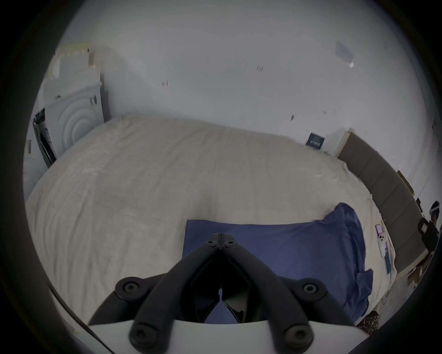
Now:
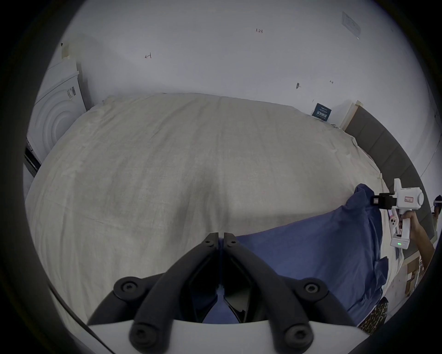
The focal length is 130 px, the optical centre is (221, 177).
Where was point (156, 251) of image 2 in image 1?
[161, 235]
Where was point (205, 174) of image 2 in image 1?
[203, 187]
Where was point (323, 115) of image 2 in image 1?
[317, 143]
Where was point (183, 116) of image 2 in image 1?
[191, 142]
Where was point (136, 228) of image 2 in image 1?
[148, 219]
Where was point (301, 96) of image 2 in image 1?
[296, 127]
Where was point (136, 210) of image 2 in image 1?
[150, 206]
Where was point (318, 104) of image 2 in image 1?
[311, 134]
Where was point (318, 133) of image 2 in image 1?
[307, 160]
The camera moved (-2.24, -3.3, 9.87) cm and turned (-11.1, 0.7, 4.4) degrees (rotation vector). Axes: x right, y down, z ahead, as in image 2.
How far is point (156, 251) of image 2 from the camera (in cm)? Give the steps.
In image 1: (161, 235)
Lens distortion: too large to triangulate
Depth by eye ≈ 17.7 cm
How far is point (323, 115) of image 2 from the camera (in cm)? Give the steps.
In image 1: (317, 143)
Lens distortion: too large to triangulate
Depth by eye ≈ 77.2 cm
